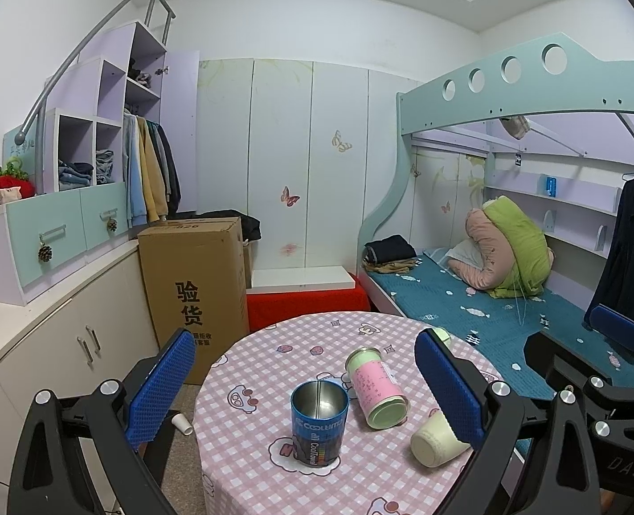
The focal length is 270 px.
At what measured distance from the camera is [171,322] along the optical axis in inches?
45.47

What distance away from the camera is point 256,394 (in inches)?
16.49

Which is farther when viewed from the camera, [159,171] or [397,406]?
[159,171]

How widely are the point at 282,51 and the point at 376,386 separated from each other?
197.2 cm

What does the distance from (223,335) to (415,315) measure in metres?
0.91

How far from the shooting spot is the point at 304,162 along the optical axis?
5.736 ft

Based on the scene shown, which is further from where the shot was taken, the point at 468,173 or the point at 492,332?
the point at 468,173

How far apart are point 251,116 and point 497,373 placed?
71.35 inches

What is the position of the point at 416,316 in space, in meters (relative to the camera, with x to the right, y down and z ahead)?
(0.475, 0.282, 1.234)

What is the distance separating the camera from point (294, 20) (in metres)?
1.41

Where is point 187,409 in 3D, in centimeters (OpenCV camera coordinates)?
(-62.3, 75.2, 109.4)

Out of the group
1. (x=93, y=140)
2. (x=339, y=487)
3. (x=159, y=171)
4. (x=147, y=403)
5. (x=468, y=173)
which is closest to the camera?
(x=147, y=403)

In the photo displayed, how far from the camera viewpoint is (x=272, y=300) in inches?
61.44

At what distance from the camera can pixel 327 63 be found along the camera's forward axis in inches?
61.35

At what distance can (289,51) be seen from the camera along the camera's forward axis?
58.70 inches

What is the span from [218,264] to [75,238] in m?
0.61

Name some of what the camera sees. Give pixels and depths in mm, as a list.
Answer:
- small white cup (181,423): 961 mm

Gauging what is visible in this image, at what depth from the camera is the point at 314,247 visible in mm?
1935
